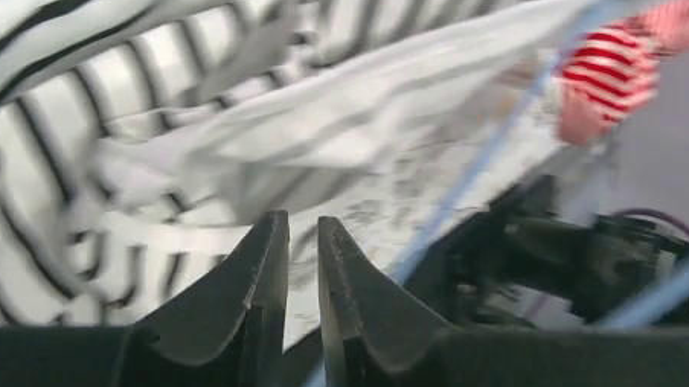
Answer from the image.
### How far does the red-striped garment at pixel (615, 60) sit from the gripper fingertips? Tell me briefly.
It's 27.3 cm.

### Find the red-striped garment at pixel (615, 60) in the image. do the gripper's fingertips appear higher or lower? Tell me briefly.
In the image, the gripper's fingertips appear lower than the red-striped garment at pixel (615, 60).

